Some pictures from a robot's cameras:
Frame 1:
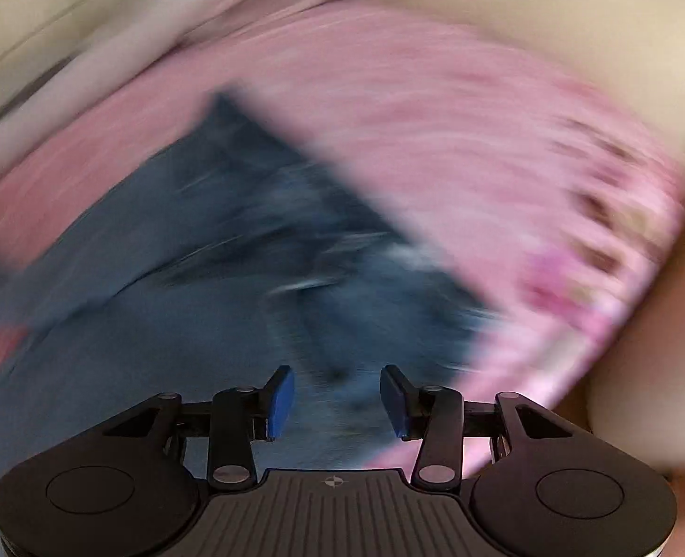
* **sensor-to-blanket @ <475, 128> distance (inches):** 13
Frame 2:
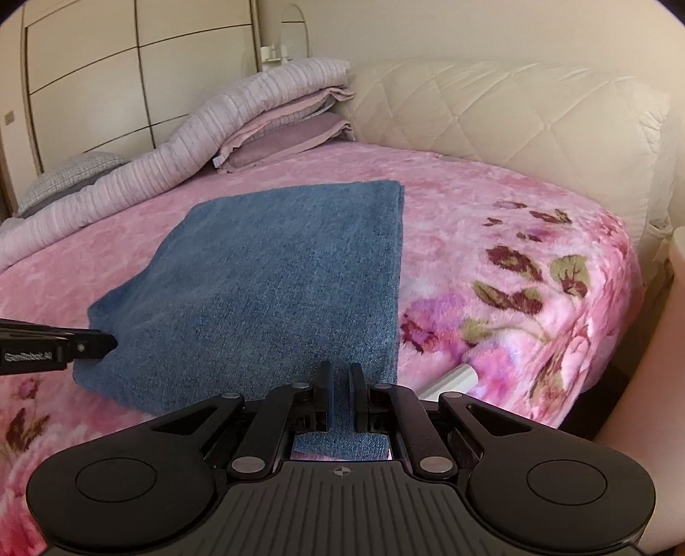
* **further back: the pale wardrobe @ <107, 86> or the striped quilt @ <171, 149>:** pale wardrobe
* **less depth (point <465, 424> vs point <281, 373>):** point <465, 424>
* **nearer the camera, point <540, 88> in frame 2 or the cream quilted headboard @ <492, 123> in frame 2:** point <540, 88> in frame 2
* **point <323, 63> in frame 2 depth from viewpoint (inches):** 30
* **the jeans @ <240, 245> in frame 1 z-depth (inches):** 10
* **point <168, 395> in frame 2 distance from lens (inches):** 5
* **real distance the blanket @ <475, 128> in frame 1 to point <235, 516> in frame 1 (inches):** 15
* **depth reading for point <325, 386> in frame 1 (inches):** 8
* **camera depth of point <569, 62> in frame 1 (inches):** 16
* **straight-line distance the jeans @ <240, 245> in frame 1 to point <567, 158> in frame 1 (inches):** 13
